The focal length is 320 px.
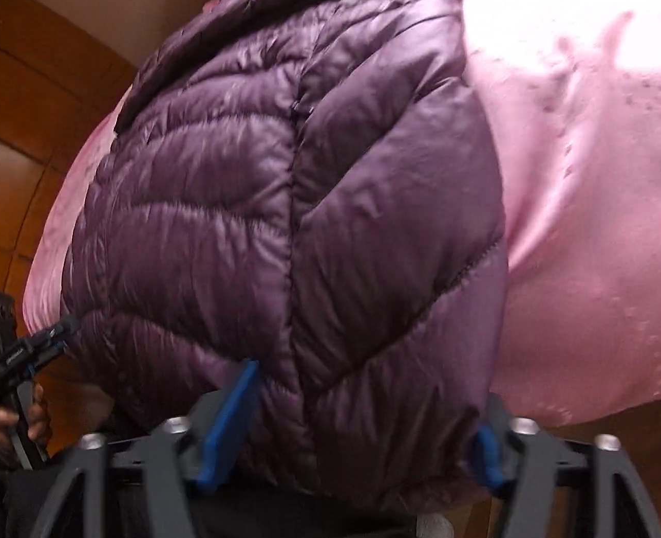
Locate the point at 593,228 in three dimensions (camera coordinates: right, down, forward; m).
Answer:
(0.078, -0.013, 0.070)

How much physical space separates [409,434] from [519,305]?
0.166 ft

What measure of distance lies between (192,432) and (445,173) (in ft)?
0.329

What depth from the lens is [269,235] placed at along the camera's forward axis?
109 mm

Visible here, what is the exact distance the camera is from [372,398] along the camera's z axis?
0.288 feet

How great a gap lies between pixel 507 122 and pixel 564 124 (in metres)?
0.021

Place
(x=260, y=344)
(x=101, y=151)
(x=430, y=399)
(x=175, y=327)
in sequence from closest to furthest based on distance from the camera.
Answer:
(x=430, y=399) → (x=260, y=344) → (x=175, y=327) → (x=101, y=151)

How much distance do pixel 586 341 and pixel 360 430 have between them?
7.7 centimetres

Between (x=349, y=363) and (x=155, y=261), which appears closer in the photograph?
(x=349, y=363)

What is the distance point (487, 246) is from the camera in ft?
0.264

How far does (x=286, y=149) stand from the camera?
0.110 meters

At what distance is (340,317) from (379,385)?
0.023 metres

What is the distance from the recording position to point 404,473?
0.271 ft

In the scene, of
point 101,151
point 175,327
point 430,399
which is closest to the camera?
point 430,399

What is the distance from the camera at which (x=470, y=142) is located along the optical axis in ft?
0.269

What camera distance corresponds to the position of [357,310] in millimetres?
90

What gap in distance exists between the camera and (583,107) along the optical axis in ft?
0.235

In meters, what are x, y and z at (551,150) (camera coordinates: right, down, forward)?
(0.071, -0.040, 0.079)

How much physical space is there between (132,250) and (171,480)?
5.19 inches

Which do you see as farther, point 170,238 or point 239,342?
point 170,238

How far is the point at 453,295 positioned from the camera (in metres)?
0.080

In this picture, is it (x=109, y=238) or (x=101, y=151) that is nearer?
(x=109, y=238)

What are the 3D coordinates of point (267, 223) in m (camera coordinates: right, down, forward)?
(-0.022, -0.016, 0.110)
